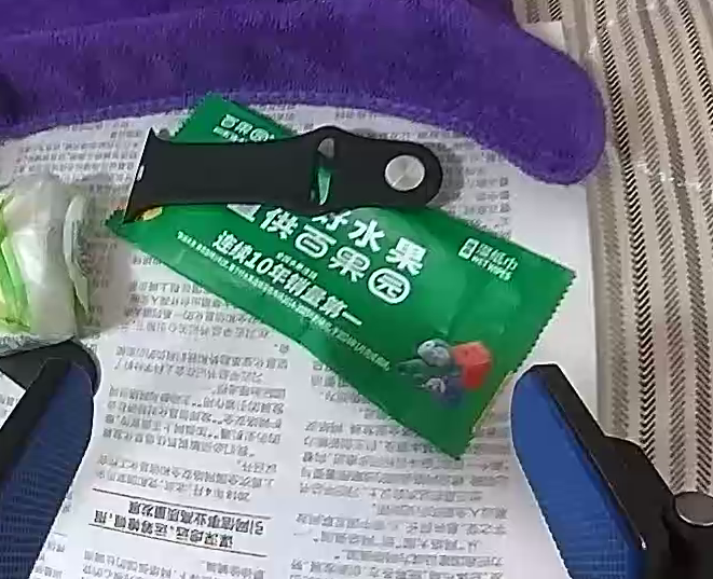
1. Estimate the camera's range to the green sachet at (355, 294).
0.172 m
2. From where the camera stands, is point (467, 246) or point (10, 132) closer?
point (467, 246)
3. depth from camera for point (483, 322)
0.165 m
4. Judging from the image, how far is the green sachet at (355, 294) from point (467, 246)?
0.032 m
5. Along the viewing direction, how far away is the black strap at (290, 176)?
0.183 m
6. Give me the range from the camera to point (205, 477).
0.167 m
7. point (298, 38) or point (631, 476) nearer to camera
point (631, 476)
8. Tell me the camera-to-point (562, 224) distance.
0.171 m
